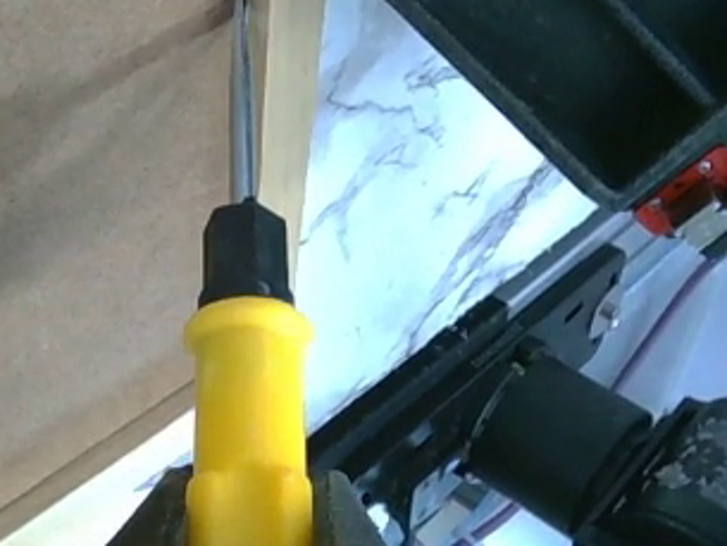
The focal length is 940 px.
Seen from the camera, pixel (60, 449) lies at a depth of 19.6 cm.
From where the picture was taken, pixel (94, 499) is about 21.4 cm away.
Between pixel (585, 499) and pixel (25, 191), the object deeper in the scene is pixel (585, 499).
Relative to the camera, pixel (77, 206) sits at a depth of 16.6 cm.
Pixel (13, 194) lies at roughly 15.3 cm from the camera.
